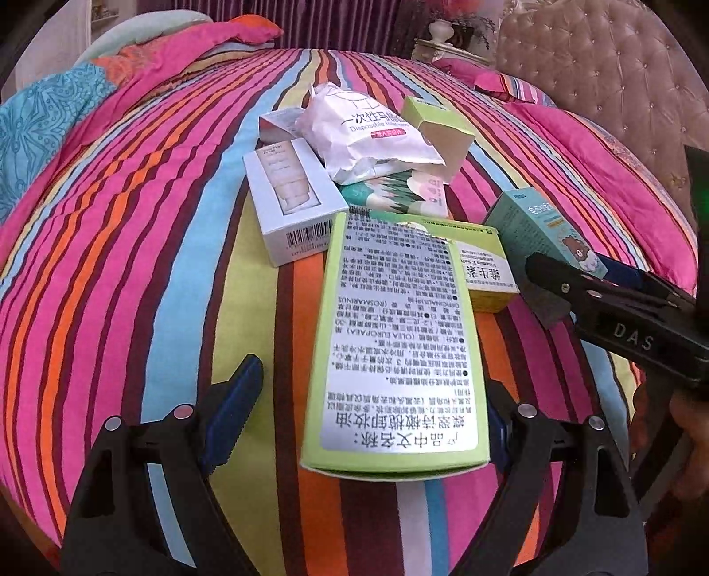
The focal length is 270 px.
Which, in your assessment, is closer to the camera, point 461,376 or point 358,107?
point 461,376

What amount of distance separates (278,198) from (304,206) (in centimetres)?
1.6

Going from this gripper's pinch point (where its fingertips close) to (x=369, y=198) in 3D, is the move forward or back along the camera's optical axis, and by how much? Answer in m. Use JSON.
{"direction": "forward", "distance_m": 0.032}

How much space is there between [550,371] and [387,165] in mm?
170

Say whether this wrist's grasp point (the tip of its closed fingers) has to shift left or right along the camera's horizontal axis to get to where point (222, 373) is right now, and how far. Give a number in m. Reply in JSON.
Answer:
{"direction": "left", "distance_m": 0.060}

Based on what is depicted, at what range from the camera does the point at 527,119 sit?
0.524m

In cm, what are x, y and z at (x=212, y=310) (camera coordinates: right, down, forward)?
(-7.4, 1.2, 12.8)

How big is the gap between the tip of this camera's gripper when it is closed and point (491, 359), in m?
0.075

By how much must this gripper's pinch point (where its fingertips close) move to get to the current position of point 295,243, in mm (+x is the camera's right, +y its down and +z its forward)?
(-31, -58, 11)

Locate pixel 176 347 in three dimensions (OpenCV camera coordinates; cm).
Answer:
(-8.9, 2.9, 11.3)

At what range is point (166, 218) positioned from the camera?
16.1 centimetres

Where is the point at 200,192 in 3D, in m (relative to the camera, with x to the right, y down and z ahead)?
(-0.121, -0.075, 0.180)

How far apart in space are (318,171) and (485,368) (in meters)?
0.146

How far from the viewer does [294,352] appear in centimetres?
12.2

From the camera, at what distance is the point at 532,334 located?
0.472 feet

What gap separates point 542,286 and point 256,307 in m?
0.158

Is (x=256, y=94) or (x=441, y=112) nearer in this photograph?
(x=441, y=112)

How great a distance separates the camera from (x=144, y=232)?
0.496 ft

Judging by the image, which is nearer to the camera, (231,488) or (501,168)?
(231,488)

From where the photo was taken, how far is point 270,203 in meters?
0.137

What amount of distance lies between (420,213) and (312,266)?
74 millimetres

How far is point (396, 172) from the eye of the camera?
0.587 feet

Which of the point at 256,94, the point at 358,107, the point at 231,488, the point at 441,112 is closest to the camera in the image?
the point at 231,488

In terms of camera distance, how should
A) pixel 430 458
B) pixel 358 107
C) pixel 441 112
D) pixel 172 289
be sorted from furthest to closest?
1. pixel 441 112
2. pixel 358 107
3. pixel 172 289
4. pixel 430 458

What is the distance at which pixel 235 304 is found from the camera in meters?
0.132

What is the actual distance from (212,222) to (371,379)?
156 millimetres

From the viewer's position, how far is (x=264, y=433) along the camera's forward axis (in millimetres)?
99
